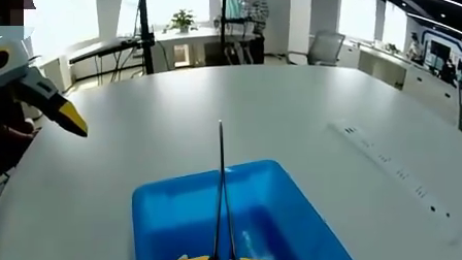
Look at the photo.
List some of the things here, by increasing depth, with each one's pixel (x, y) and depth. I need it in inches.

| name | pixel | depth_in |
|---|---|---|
| white power strip | [384, 160] | 10.7 |
| gray mesh chair | [325, 49] | 80.5 |
| green potted plant | [184, 20] | 99.9 |

